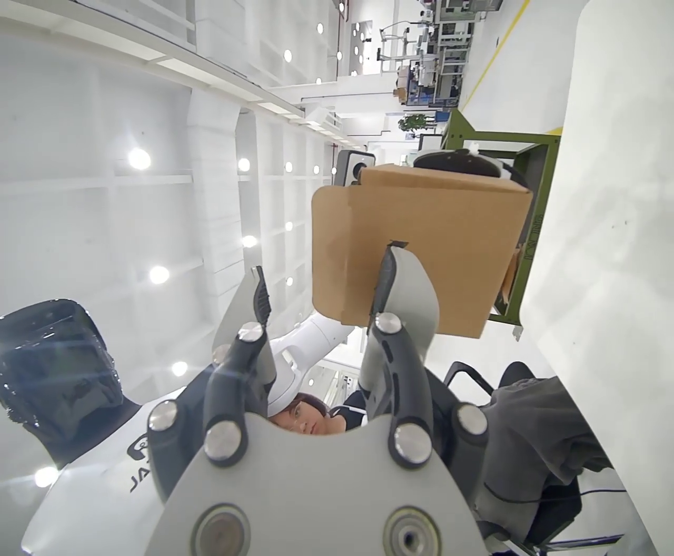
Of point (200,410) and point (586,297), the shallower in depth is point (200,410).
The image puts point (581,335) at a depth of 32.8 cm.
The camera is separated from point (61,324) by 37.3 cm.
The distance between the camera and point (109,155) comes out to 312.2 cm.
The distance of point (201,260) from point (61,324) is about 435.1 cm.
